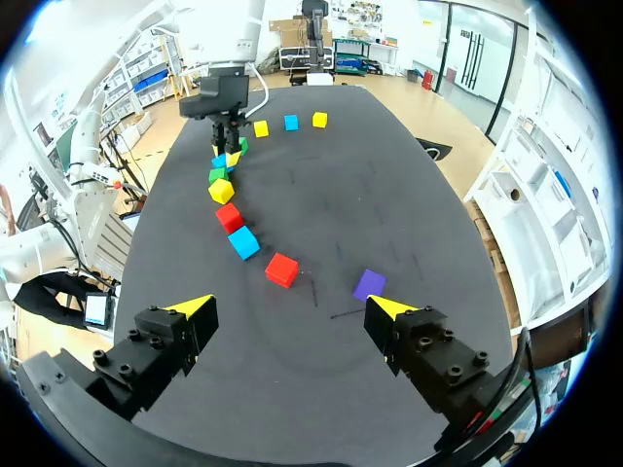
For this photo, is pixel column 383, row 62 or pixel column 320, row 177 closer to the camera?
Looking at pixel column 383, row 62 and pixel column 320, row 177, the camera sits closer to pixel column 320, row 177.
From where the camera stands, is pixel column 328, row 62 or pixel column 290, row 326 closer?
Of pixel column 328, row 62 and pixel column 290, row 326, nearest the camera position is pixel column 290, row 326.
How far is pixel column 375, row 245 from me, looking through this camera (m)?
Measured from the camera, pixel column 375, row 245 is 0.291 m away.
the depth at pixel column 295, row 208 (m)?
Measured from the camera, pixel column 295, row 208 is 0.336 m away.
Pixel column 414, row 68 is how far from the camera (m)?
Pixel column 414, row 68 lies at roughly 3.060 m from the camera.
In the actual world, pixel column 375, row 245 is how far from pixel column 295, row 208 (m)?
Taking depth into account, pixel column 375, row 245 and pixel column 295, row 208 are 0.140 m apart.
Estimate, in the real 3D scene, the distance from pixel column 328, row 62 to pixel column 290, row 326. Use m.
Measured in 3D, the distance from pixel column 328, row 62 to pixel column 290, row 326 is 4.096 m.
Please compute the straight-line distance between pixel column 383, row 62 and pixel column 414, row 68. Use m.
Between pixel column 383, row 62 and pixel column 414, row 68, the distance is 0.814 m.
